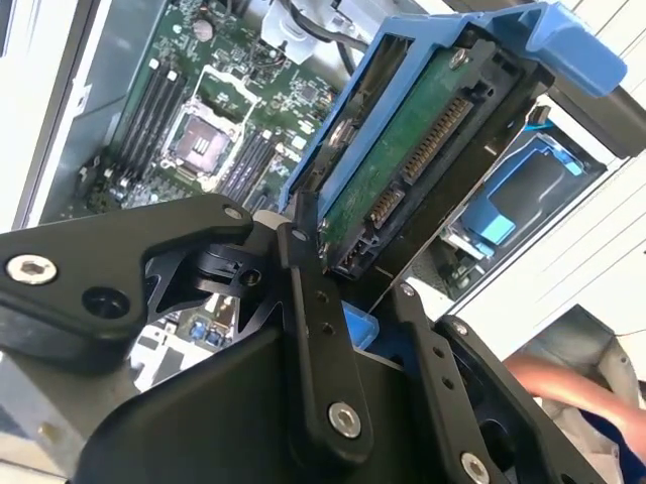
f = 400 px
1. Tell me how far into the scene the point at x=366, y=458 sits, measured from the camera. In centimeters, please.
6.3 cm.
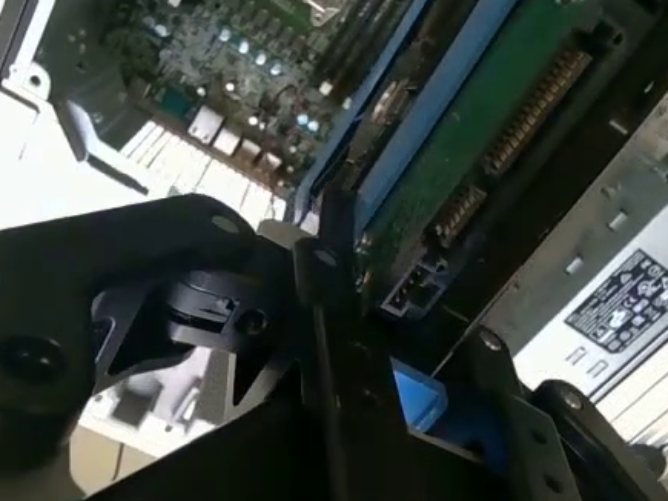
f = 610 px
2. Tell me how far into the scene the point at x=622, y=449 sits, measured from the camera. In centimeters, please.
10.6 cm.
